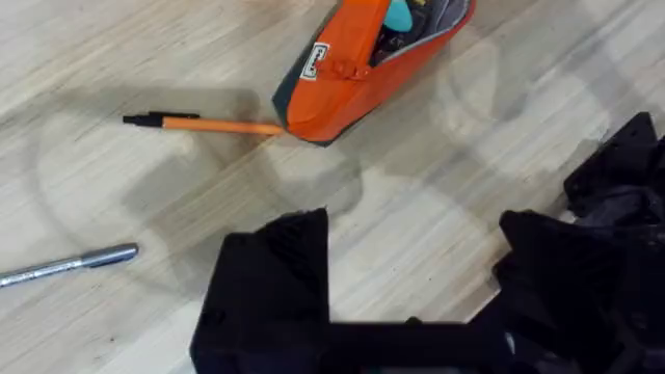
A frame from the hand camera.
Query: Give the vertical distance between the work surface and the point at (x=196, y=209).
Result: 0.0 cm.
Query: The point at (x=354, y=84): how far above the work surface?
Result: 8.5 cm.
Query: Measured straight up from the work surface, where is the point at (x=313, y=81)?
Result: 5.0 cm.
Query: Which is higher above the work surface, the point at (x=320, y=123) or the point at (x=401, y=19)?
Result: The point at (x=320, y=123).
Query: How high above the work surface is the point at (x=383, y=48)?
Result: 3.2 cm.
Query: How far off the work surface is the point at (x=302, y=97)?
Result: 4.4 cm.
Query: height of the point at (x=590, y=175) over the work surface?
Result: 1.5 cm.
